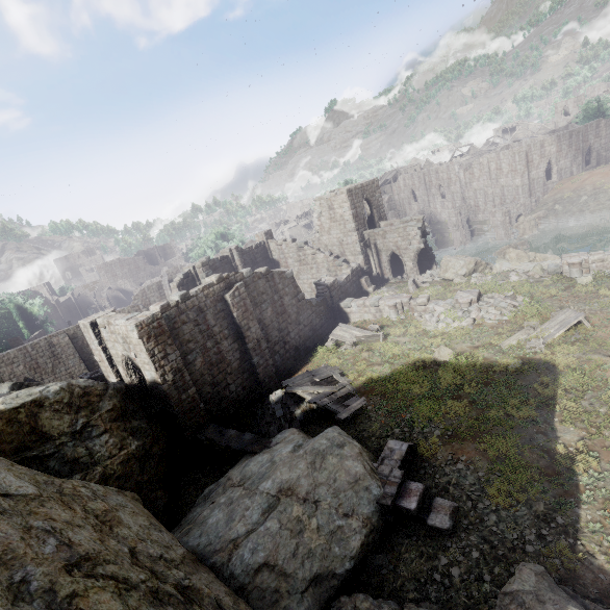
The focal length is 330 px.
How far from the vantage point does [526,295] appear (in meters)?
20.0

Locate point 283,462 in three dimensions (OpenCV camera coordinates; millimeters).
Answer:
(-729, 5306, 11394)

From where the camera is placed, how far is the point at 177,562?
7.83 metres

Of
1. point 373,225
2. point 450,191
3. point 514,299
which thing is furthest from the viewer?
point 450,191

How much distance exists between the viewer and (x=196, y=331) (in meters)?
16.5

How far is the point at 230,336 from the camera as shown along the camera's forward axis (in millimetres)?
18162

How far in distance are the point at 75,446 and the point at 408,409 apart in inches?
490

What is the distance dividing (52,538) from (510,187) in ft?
184

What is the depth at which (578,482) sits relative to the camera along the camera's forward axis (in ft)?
30.2

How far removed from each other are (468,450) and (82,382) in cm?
1417

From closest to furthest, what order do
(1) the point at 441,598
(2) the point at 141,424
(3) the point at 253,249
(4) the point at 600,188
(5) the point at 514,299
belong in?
(1) the point at 441,598, (2) the point at 141,424, (5) the point at 514,299, (3) the point at 253,249, (4) the point at 600,188

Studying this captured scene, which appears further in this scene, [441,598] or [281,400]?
[281,400]

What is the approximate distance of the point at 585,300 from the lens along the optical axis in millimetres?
17458

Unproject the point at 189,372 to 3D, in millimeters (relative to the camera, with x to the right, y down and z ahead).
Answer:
(-5580, 3230, 16155)

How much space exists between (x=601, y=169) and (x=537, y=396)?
46937 millimetres

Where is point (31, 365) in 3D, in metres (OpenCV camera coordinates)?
(-25.28, 5.59, 30.64)

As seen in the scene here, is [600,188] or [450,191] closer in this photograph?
[600,188]

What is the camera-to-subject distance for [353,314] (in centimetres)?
2577

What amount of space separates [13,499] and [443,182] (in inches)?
2537

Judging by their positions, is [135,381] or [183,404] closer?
[183,404]

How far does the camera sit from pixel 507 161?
45.4 meters

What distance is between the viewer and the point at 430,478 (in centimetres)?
1099

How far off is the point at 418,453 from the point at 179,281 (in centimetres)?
2102
